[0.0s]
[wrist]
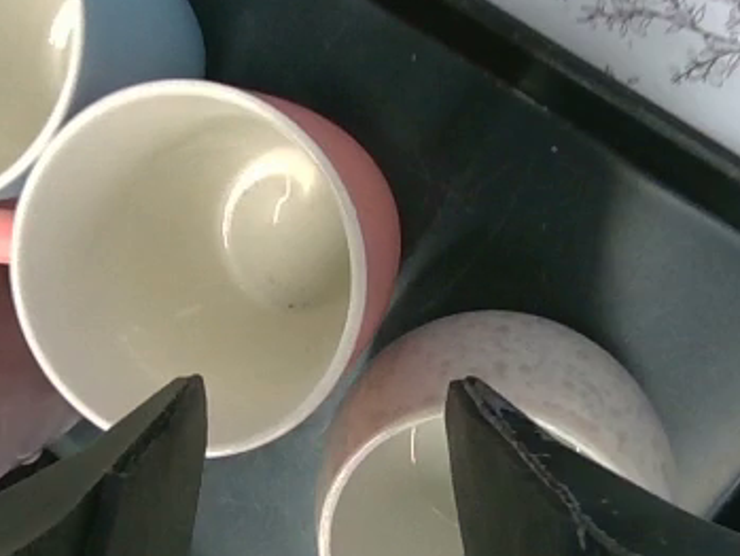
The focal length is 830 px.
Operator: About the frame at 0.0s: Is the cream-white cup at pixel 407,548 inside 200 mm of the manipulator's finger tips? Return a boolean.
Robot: True
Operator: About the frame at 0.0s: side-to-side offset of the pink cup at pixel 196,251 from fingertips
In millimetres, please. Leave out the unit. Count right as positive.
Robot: -41
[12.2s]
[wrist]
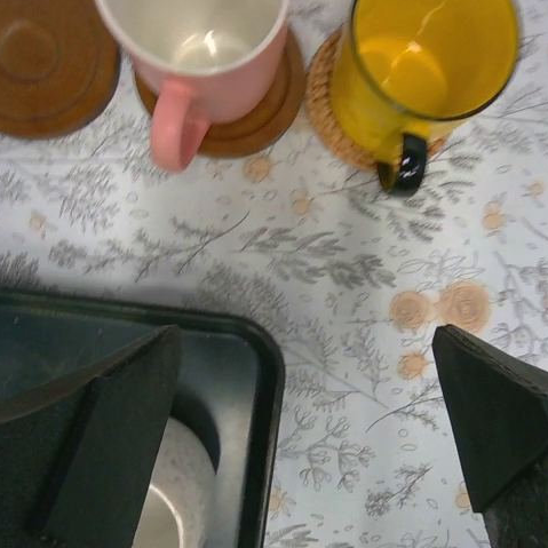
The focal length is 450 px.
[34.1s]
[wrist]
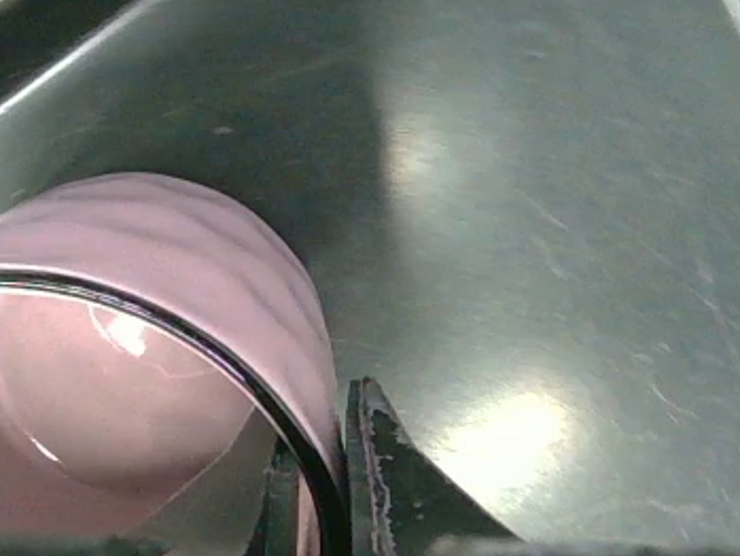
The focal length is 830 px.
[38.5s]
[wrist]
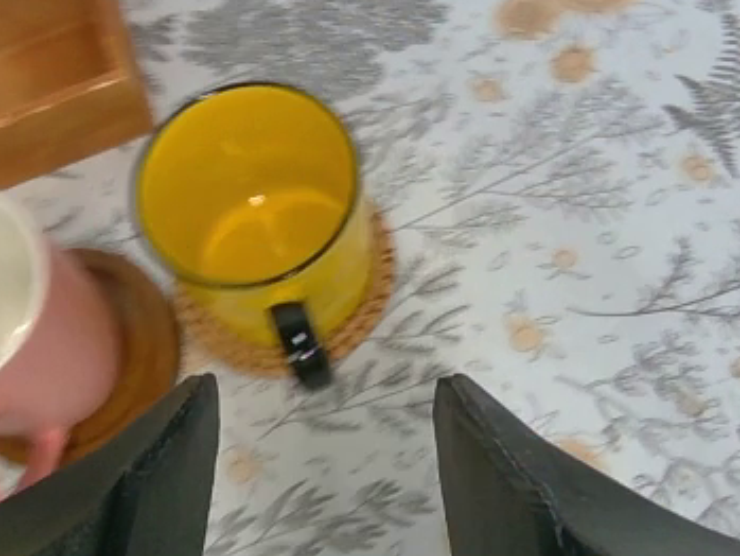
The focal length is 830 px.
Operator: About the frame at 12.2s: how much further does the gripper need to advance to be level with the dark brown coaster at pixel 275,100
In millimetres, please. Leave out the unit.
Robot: 192
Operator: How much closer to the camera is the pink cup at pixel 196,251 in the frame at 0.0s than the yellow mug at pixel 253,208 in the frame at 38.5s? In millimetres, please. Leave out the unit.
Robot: 139
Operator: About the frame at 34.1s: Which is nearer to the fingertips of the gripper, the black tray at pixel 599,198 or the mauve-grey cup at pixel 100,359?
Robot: mauve-grey cup
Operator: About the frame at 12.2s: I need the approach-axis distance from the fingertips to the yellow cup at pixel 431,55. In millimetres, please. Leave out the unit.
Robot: 219
